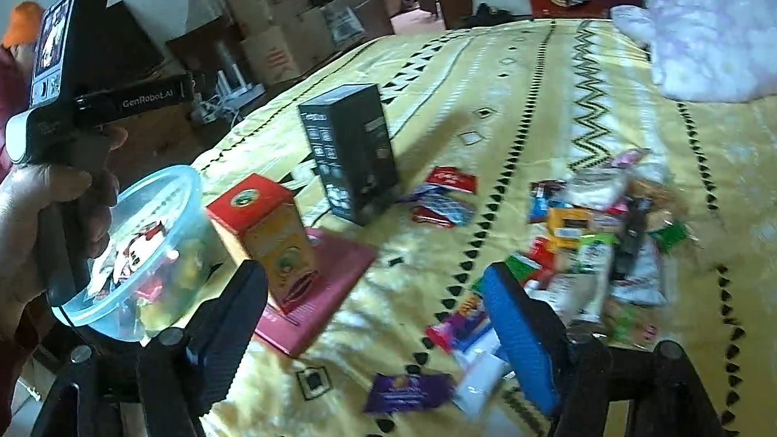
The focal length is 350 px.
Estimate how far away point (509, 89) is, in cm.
74.3
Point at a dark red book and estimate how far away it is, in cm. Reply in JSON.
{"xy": [321, 291], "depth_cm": 40.8}
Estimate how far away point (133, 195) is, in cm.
56.0
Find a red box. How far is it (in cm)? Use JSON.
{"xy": [269, 228], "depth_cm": 33.3}
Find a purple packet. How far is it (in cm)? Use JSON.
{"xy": [410, 389], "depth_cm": 27.6}
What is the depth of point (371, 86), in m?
0.471
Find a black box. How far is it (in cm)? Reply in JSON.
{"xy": [350, 155], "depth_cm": 46.7}
